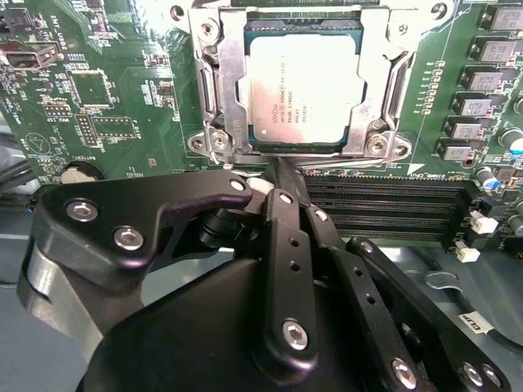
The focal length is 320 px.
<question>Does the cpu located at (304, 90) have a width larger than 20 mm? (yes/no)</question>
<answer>Yes</answer>
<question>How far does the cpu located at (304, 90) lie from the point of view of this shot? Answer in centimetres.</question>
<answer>12.8 cm</answer>
